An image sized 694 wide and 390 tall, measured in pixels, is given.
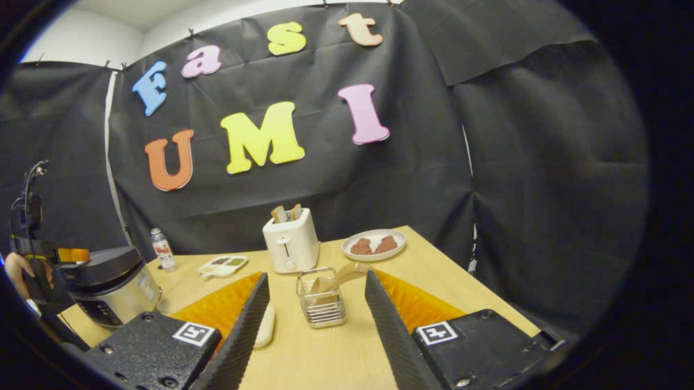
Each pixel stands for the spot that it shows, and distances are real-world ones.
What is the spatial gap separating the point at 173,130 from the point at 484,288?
1.343 meters

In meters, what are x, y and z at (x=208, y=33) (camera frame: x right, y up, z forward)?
(-0.727, 1.047, 0.756)

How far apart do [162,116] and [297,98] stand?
0.720 metres

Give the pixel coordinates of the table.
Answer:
[318, 364]

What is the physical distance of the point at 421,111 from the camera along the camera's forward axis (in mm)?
931

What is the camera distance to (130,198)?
0.766m

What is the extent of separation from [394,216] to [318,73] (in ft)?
2.668

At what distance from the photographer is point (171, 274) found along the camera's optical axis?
0.588 meters

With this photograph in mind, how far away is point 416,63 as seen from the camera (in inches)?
35.14

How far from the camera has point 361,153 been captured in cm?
93.2

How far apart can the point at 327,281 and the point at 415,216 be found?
0.707 meters

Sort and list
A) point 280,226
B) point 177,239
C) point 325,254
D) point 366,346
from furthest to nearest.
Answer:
point 177,239, point 325,254, point 280,226, point 366,346

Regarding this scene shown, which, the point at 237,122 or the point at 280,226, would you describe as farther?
the point at 237,122

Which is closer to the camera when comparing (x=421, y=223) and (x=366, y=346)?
(x=366, y=346)

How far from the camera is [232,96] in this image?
2.816 ft

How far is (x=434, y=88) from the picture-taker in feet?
2.991

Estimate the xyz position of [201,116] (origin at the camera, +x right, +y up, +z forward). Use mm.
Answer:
(-672, 422, 842)

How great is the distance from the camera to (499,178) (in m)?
0.791
